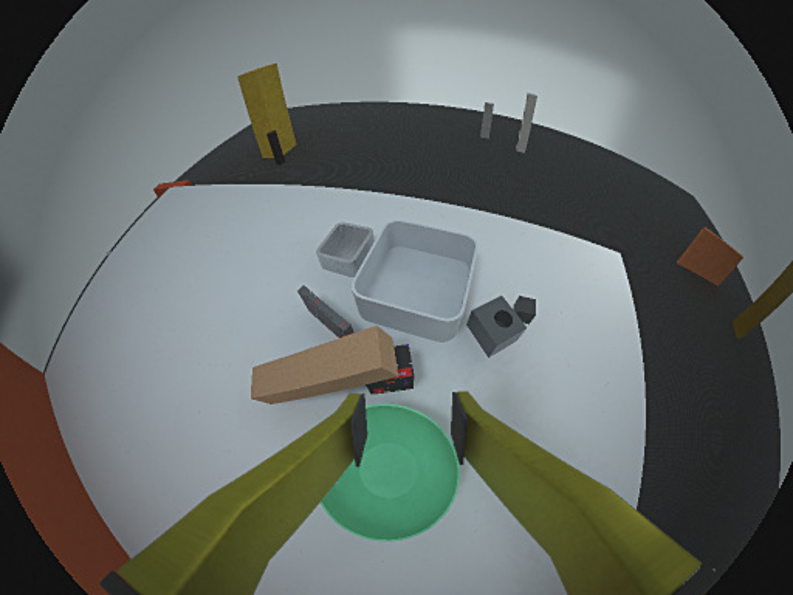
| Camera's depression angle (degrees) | 56 |
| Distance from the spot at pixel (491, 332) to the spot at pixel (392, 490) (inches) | 11.6 |
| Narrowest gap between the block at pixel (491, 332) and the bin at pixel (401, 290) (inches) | 0.5 |
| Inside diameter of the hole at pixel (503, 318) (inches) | 1.3 |
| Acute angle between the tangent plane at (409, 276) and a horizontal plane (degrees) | 0 |
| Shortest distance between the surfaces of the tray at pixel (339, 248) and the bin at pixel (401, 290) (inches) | 1.2 |
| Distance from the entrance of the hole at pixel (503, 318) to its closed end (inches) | 1.5 |
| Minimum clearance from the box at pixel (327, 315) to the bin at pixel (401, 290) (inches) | 1.6 |
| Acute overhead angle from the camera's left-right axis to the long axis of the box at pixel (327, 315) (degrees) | 40 |
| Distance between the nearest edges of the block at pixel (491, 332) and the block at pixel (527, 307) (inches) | 0.8 |
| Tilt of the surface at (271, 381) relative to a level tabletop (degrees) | 23 |
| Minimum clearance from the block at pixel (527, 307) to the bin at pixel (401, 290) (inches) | 3.9 |
